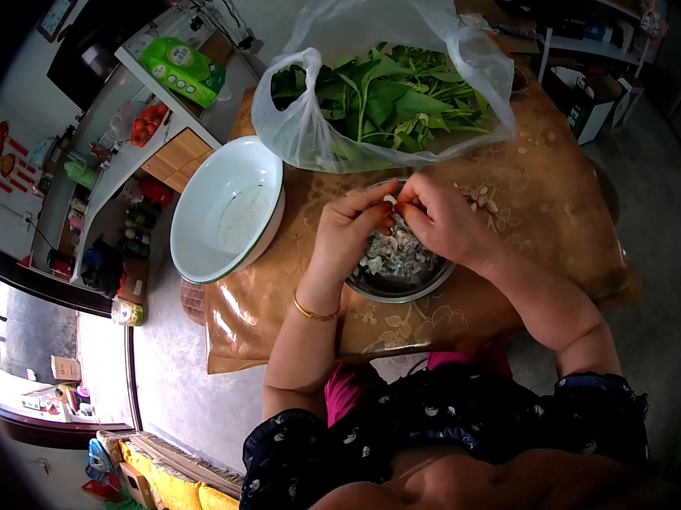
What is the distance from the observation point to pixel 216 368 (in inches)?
18.39

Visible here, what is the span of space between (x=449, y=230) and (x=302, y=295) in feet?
0.60

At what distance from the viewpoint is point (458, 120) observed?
0.37 metres

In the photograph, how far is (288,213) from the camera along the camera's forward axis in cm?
48.1

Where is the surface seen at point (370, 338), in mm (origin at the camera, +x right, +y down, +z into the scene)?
(42, 122, 365)

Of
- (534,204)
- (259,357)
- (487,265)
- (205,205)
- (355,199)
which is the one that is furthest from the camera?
(205,205)

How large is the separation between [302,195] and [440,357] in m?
0.43

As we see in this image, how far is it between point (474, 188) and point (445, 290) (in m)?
0.17

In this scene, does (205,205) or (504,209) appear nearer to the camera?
(504,209)

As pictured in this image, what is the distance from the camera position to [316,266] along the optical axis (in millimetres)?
296

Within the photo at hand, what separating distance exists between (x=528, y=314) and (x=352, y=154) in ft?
0.93

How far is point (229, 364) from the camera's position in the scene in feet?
1.50

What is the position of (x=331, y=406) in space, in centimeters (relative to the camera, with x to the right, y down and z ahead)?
(-2.8, 36.9, 56.2)

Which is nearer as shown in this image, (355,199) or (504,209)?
(355,199)

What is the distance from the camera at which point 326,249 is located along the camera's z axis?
285 millimetres

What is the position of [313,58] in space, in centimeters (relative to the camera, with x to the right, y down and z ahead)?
(-2.2, -13.6, 14.4)

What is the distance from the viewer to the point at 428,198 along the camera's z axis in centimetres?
25.0

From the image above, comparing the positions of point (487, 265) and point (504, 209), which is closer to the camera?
point (487, 265)

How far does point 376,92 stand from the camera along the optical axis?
0.991ft

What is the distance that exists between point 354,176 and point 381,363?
89.8 centimetres

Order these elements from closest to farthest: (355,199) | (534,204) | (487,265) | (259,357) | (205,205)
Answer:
(487,265) → (355,199) → (534,204) → (259,357) → (205,205)

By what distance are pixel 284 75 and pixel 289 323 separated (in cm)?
38.2

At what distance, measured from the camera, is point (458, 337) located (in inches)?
12.63
